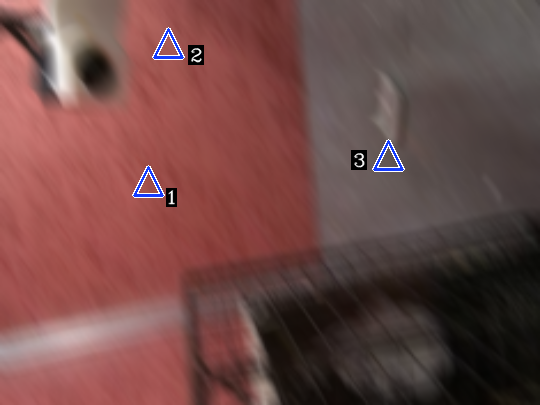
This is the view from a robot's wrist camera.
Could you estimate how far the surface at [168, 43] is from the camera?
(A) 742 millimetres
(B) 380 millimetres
A
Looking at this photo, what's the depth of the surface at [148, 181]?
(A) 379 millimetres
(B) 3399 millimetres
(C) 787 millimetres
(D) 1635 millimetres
C
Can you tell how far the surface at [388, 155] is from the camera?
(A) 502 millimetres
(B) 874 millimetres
A
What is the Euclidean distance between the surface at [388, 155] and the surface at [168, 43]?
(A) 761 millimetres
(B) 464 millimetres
B
